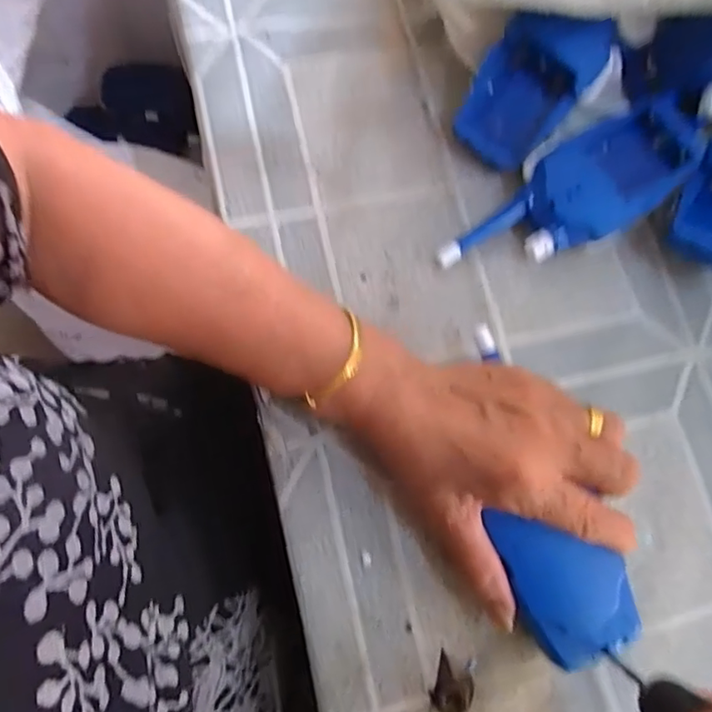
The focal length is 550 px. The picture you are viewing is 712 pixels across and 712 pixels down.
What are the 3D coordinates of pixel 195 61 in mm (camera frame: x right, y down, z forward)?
(-102, -188, 348)

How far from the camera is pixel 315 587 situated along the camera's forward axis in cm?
28.4

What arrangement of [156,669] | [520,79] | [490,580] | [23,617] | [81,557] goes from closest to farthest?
[23,617] → [81,557] → [156,669] → [490,580] → [520,79]

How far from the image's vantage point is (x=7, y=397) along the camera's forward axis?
0.636 feet

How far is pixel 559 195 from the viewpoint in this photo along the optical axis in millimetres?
307

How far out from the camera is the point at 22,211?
0.790ft

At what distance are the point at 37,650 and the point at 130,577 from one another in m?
0.06

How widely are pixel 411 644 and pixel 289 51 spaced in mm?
362

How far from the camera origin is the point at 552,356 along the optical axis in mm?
321

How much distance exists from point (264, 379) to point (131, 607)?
11.2cm

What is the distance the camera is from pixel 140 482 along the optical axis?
0.28 metres

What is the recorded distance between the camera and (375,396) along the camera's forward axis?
0.26 metres

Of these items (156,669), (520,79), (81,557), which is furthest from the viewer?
(520,79)

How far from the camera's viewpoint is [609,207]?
31.2cm

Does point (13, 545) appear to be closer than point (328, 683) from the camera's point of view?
Yes

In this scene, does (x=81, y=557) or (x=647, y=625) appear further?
(x=647, y=625)

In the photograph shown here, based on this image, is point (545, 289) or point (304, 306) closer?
point (304, 306)

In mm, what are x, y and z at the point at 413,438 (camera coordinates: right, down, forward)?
(27, 39, 260)

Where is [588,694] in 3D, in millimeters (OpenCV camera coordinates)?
(117, 171, 279)

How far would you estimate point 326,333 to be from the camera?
0.889 feet

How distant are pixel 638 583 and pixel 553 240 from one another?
0.19 meters

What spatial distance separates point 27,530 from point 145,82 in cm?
65.0

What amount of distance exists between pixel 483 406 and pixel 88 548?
173 millimetres
